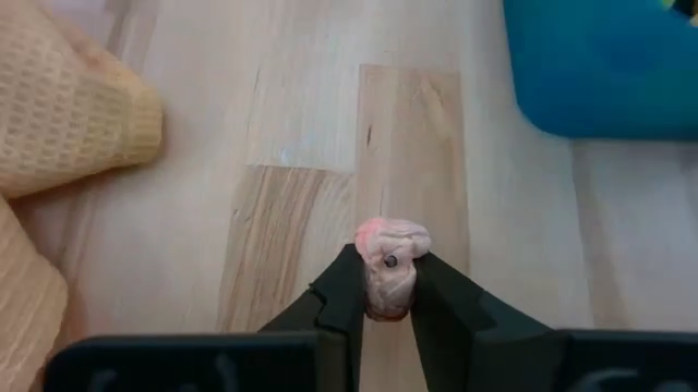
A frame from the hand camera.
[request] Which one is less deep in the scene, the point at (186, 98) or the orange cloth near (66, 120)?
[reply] the orange cloth near (66, 120)
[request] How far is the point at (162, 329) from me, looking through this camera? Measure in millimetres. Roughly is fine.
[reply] approximately 122 millimeters
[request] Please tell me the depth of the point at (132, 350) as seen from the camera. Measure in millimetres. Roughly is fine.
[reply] approximately 35 millimeters
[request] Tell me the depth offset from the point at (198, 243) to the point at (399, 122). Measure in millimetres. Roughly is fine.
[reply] approximately 21 millimeters
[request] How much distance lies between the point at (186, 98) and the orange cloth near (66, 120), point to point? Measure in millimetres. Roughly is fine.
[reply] approximately 43 millimeters
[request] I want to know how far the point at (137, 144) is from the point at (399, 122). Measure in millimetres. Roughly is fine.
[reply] approximately 106 millimeters
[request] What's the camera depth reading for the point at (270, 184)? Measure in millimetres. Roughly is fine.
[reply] approximately 140 millimeters
